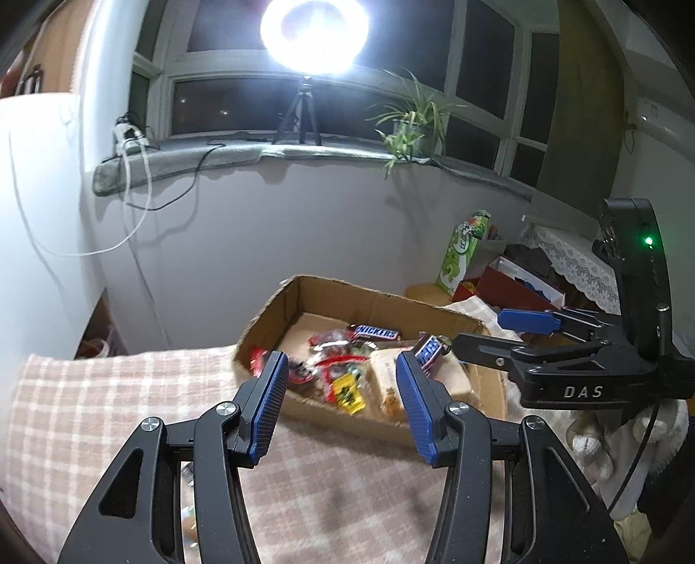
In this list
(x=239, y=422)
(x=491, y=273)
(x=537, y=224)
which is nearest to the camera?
(x=239, y=422)

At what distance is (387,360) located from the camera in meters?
0.261

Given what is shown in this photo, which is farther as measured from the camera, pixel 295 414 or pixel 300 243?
pixel 300 243

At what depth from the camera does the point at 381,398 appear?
0.231 meters

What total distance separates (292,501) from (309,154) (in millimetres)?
631

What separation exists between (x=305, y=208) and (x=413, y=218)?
33.9 centimetres

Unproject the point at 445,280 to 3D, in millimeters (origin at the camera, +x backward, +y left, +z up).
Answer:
(-944, -380, 29)

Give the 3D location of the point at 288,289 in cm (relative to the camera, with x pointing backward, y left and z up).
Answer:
(-32.0, 6.6, -0.1)

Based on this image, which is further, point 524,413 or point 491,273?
point 491,273

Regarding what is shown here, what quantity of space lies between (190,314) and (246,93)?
1.061 metres

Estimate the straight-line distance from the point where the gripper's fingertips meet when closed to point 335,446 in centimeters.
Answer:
14.7

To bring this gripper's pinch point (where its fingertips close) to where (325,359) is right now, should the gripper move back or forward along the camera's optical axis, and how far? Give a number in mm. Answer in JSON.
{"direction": "forward", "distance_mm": 119}

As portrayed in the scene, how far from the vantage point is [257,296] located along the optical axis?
727 millimetres

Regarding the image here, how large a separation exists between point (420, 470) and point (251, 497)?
0.512ft

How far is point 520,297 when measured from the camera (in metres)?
0.695

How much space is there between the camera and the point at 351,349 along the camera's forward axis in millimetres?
265

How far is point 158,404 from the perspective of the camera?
8.39 inches

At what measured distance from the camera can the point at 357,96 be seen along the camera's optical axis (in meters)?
1.147

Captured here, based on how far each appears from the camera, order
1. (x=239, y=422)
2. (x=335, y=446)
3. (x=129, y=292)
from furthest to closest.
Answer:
1. (x=129, y=292)
2. (x=335, y=446)
3. (x=239, y=422)

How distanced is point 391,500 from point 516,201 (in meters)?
1.142

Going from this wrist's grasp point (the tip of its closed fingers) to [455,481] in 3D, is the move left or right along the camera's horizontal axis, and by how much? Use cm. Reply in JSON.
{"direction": "right", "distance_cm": 2.8}

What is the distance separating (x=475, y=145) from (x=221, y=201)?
5.872ft

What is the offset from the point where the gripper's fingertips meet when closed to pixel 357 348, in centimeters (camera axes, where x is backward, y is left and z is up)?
(-15.3, -1.6, -2.9)

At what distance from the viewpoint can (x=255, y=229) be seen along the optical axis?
2.036 feet

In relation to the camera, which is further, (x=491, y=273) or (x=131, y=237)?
(x=491, y=273)

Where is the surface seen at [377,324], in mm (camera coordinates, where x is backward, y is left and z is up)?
(-351, -46, -47)

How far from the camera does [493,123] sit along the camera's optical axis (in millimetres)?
1451
